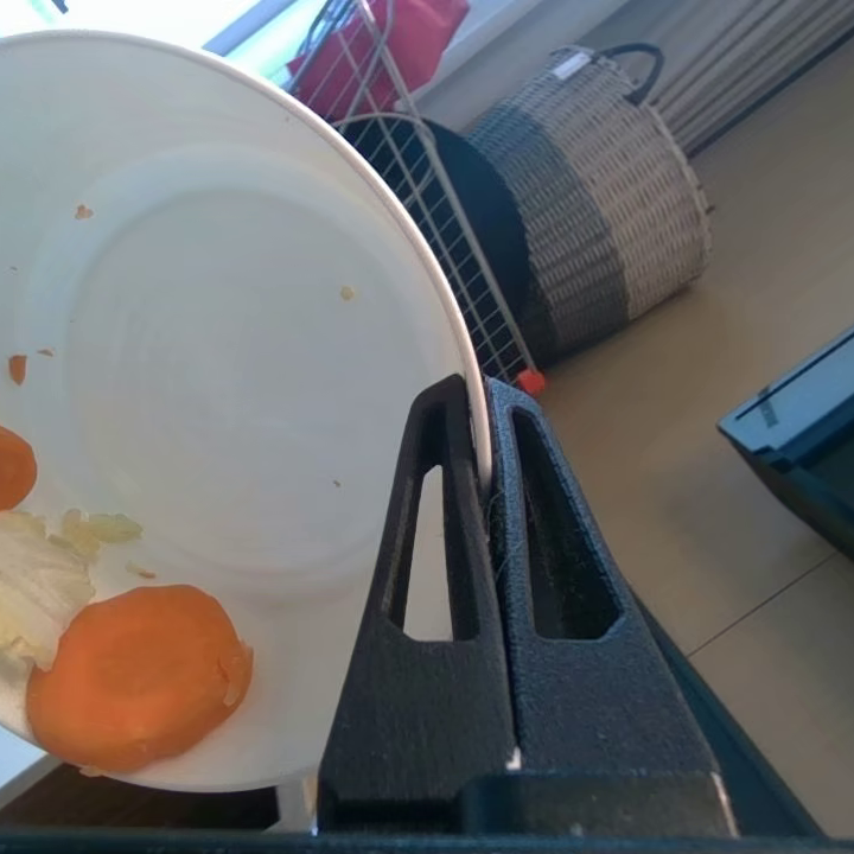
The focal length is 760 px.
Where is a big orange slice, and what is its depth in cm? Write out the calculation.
Pixel: (139, 677)
Endpoints: (78, 613), (186, 751)
Size in pixels = √((186 - 78)² + (751 - 613)²) = 175 px
True size ≈ 3.5 cm
Depth = focal length · true size / size in pixels = 760 · 3.5 / 175 = 15.2 cm
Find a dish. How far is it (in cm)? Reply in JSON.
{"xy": [152, 295], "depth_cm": 15.2}
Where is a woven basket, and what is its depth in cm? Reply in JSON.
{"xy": [600, 179], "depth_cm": 101.5}
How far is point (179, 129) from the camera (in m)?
0.13
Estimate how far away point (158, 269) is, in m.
0.15
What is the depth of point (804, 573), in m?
0.80
